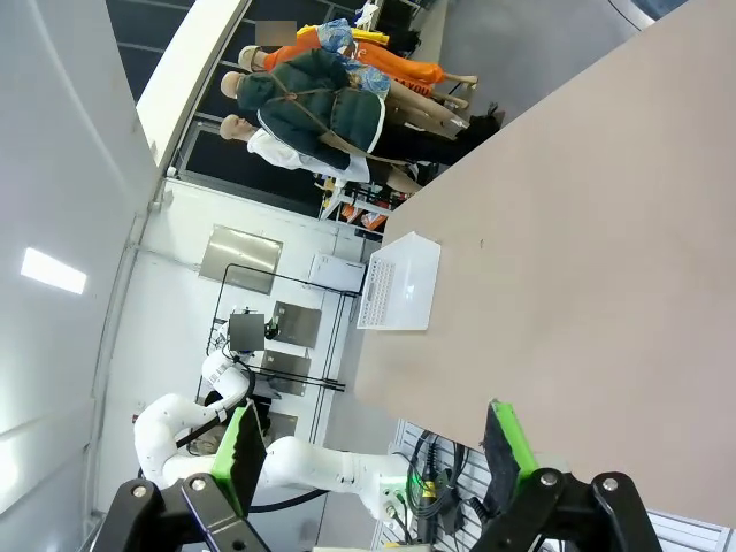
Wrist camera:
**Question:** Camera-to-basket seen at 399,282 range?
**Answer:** 1.1 meters

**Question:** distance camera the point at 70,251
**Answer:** 2.4 meters

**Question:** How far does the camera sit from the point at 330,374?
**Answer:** 4.3 meters

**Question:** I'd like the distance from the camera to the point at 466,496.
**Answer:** 0.8 meters

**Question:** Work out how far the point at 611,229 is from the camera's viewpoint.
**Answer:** 0.5 meters

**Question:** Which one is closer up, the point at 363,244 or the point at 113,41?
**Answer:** the point at 113,41

